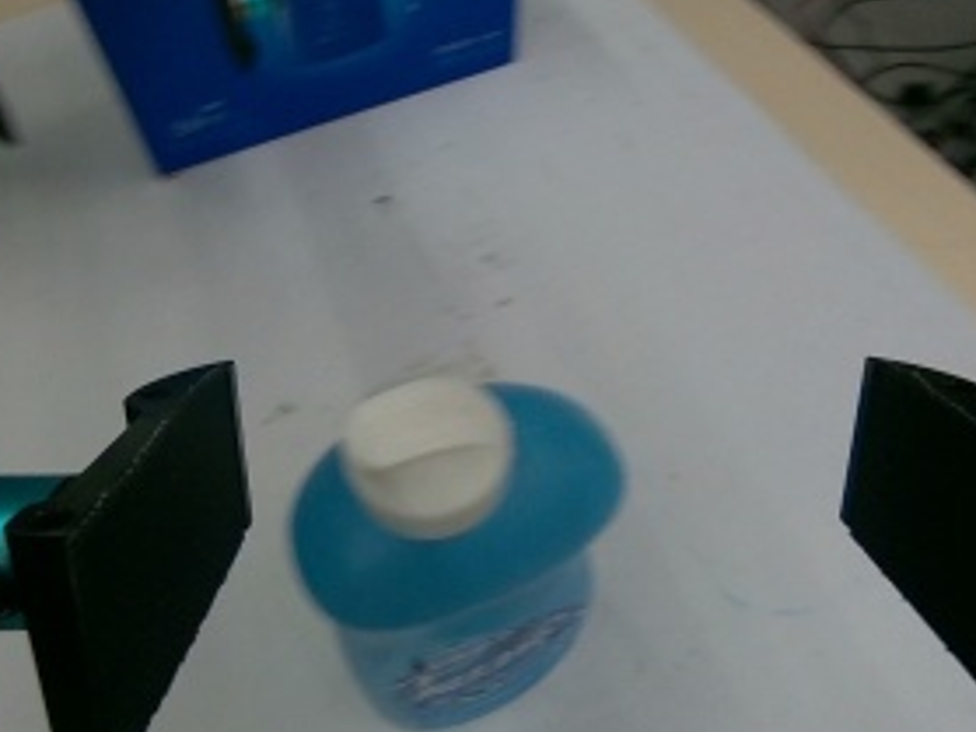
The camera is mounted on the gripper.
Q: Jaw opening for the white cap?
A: 1.2 in.
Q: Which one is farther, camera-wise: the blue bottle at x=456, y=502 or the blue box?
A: The blue box.
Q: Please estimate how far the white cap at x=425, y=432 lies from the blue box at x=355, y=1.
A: 14.4 in.
